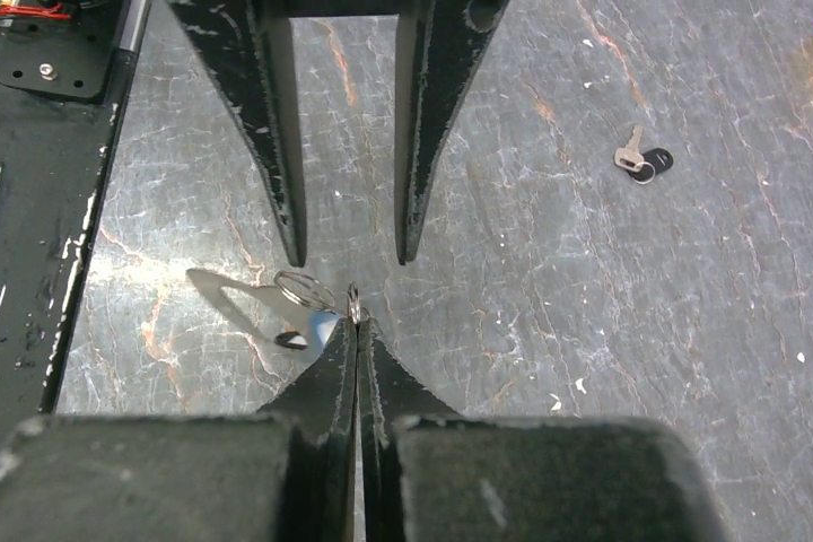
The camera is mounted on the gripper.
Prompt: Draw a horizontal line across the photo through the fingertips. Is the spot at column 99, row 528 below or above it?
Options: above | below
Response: below

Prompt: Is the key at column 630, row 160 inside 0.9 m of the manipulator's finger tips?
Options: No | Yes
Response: Yes

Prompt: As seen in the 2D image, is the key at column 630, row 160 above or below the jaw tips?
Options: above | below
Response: above

